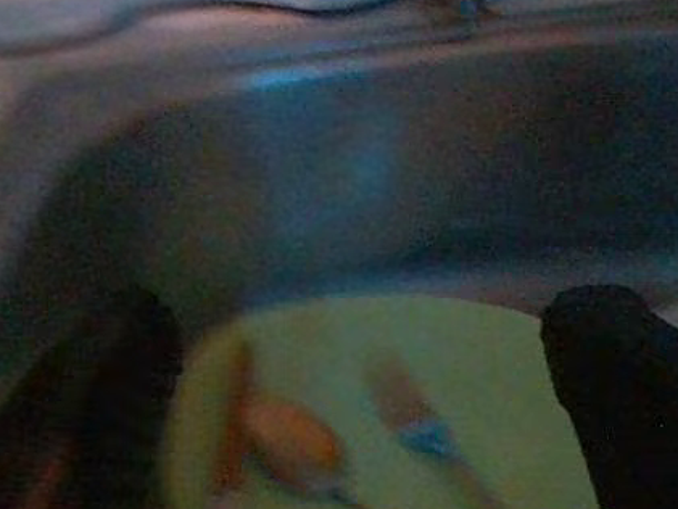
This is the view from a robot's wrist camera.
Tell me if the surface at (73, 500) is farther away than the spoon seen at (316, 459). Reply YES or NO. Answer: NO.
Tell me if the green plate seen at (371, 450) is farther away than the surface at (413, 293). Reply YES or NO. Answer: NO.
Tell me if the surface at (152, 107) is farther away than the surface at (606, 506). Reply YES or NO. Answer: YES.
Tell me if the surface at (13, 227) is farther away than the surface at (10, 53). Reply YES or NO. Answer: NO.
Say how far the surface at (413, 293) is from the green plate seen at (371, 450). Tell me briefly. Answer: I get 11.6 centimetres.
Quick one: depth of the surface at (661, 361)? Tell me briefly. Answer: That's 7.6 centimetres.
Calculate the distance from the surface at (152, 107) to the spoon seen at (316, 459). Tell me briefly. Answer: They're about 19.4 centimetres apart.
